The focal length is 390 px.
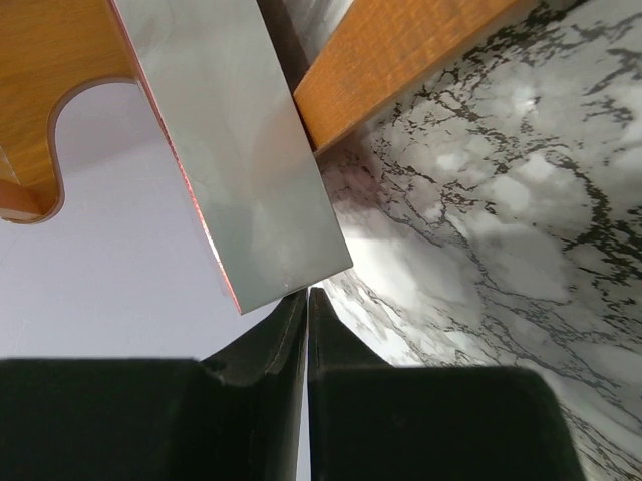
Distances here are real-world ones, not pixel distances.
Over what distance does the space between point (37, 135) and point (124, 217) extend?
12.4 cm

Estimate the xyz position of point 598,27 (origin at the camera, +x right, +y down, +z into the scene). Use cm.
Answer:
(4.4, -3.5, 6.3)

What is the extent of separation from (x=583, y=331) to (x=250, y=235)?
90 millimetres

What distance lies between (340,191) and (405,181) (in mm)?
60

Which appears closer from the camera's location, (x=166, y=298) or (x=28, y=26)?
(x=28, y=26)

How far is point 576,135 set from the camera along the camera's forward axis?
7.3 cm

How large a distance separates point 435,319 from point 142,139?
1.065 ft

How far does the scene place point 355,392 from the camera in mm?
33

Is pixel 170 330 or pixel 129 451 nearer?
pixel 129 451

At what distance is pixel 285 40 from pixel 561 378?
0.14 meters

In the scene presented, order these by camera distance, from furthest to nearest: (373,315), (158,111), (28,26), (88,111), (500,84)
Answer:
(88,111)
(28,26)
(373,315)
(158,111)
(500,84)

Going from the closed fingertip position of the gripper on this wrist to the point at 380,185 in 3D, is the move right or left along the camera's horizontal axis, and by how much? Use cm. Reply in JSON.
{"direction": "right", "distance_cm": 2.8}

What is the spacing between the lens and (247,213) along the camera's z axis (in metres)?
0.12

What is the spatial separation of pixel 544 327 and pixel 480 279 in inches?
0.87

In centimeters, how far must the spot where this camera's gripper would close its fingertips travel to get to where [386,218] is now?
4.4

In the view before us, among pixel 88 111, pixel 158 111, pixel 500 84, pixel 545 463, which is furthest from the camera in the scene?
pixel 88 111

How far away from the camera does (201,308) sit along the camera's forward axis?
389 millimetres

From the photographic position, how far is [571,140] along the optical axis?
0.244ft

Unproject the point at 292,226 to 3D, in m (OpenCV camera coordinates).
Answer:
(-0.010, -0.006, 0.123)

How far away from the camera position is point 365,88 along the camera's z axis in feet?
0.28

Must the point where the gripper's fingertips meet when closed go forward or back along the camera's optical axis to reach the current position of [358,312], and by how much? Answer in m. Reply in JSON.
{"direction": "forward", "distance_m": 0.097}

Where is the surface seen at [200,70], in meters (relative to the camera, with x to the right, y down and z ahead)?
(-0.036, -0.051, 0.114)

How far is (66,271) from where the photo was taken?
13.77 inches

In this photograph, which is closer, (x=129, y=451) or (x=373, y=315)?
(x=129, y=451)

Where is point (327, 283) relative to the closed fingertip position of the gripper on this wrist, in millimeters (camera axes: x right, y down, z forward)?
(9, 9, 136)

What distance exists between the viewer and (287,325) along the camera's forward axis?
10.1 centimetres

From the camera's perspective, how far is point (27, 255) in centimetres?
33.9
